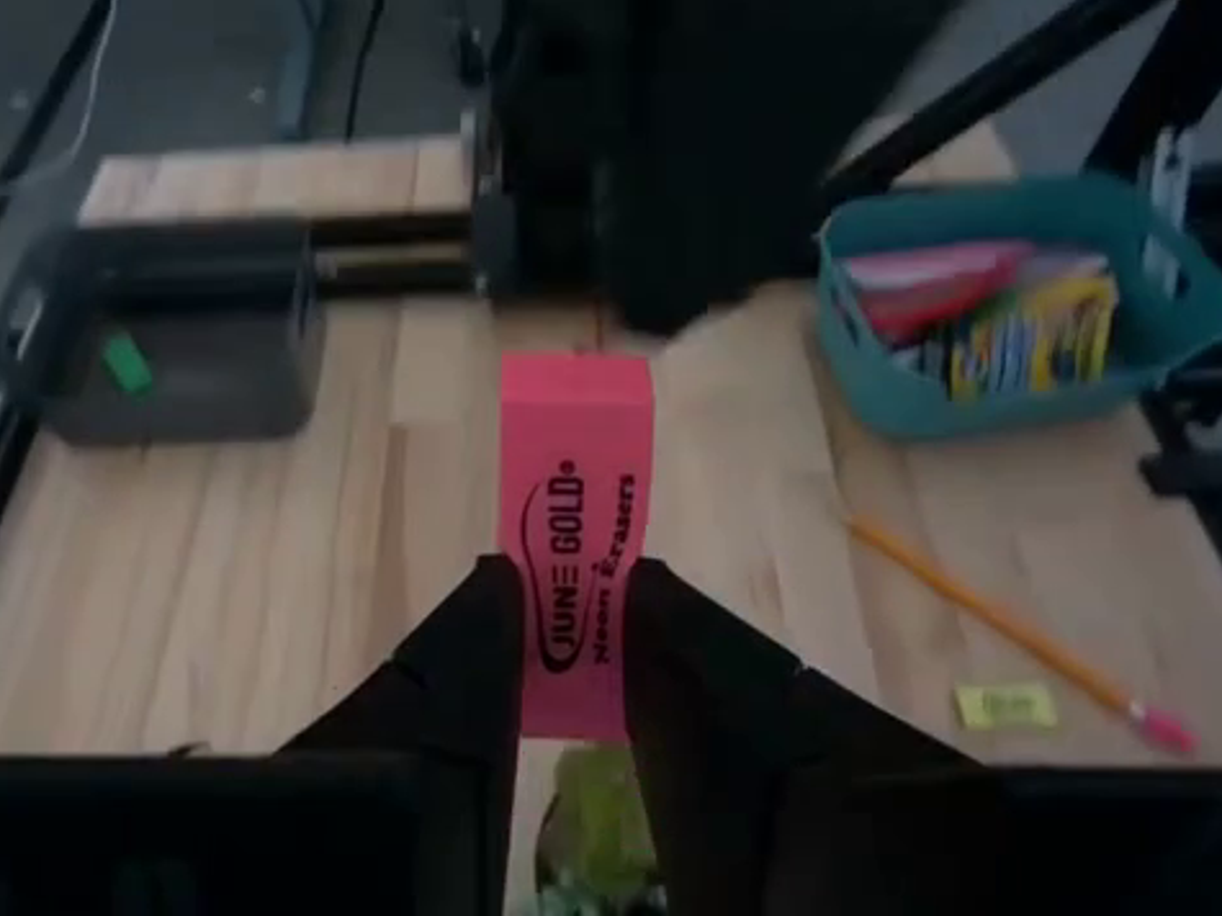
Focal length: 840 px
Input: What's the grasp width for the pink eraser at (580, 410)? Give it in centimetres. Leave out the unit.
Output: 1.9
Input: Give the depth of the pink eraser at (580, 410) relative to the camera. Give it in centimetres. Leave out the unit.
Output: 10.4
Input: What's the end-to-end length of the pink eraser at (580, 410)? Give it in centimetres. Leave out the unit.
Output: 5.2
